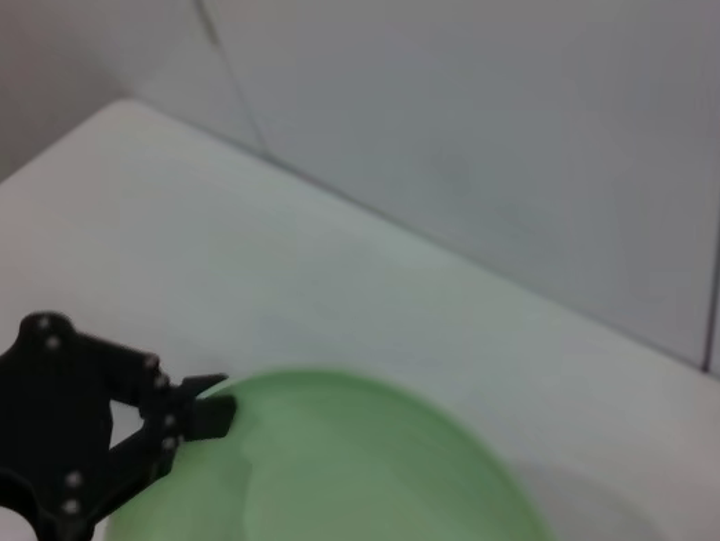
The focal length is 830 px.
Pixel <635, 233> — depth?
44.9 centimetres
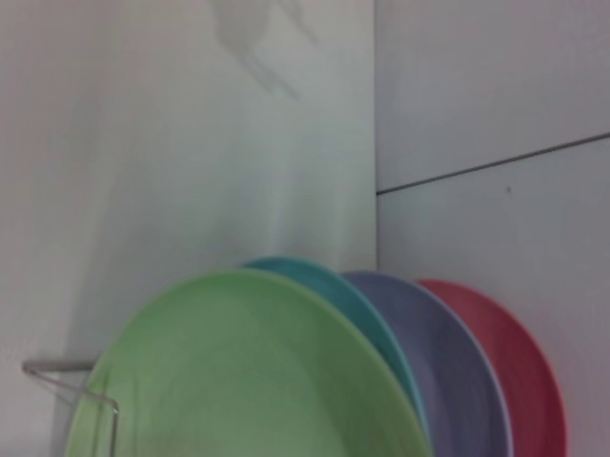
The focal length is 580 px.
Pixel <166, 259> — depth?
39.4 centimetres
